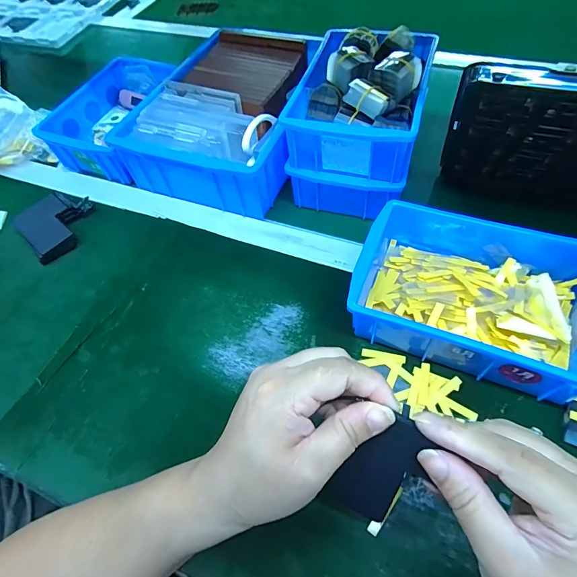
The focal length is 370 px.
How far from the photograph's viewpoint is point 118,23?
869 millimetres

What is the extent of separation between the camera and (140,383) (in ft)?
1.167

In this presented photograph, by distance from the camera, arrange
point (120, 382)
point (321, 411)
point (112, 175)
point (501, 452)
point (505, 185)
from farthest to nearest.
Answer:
point (112, 175) → point (505, 185) → point (120, 382) → point (321, 411) → point (501, 452)

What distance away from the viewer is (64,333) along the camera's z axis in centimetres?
39.0

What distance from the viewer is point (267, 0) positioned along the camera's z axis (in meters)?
0.830

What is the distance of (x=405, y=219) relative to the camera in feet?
1.326

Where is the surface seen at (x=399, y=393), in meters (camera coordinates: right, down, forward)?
(0.097, 0.092, 0.330)

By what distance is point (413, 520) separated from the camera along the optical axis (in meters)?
0.276

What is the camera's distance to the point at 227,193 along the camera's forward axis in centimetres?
44.2

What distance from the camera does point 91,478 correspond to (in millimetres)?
309

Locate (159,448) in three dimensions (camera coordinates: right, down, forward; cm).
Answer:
(-11.0, 13.7, 32.1)

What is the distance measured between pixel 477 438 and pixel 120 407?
0.300m

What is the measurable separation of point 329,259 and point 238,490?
0.281 meters

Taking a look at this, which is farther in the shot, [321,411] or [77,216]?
[77,216]

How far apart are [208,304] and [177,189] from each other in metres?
0.178

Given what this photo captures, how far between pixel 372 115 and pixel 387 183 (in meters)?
0.068

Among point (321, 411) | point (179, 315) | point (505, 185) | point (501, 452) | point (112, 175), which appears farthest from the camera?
point (112, 175)

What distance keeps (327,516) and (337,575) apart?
3.6cm

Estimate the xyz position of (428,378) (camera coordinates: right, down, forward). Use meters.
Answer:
(0.125, 0.080, 0.333)

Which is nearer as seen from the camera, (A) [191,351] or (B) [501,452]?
(B) [501,452]

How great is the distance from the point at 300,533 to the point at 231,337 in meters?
0.178

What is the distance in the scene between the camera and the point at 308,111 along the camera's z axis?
417mm

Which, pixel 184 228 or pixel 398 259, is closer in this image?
pixel 398 259
